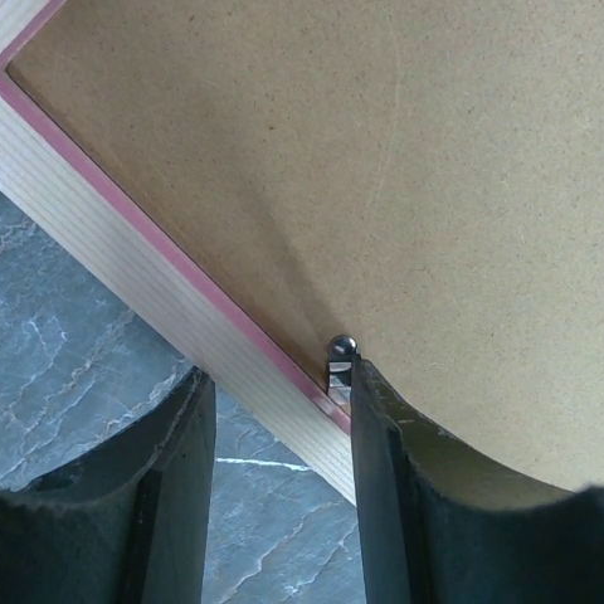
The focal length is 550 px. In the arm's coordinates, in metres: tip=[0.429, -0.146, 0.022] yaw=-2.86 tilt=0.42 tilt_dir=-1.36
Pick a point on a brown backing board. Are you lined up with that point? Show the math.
Brown backing board: pixel (492, 185)
Where the gripper would land: (284, 371)
Offset right in the picture ≈ 0.049 m
Offset up in the picture ≈ 0.051 m
Picture right, in the arm's axes = (cos(yaw), sin(yaw)) = (cos(-2.86), sin(-2.86)) = (-0.961, -0.278)
Picture up, in the arm's axes = (-sin(yaw), cos(yaw)) = (0.278, -0.961)
Move = offset right · picture right + offset up · picture up = 0.049 · (-0.961, -0.278) + 0.051 · (0.278, -0.961) = (-0.033, -0.063) m
New position = tip + move = (0.429, -0.146) + (-0.033, -0.063) = (0.396, -0.209) m
Length of the move = √((-0.033)² + (-0.063)²) = 0.071 m
Lined up (within 0.02 m)? 0.071 ≥ 0.02, so no
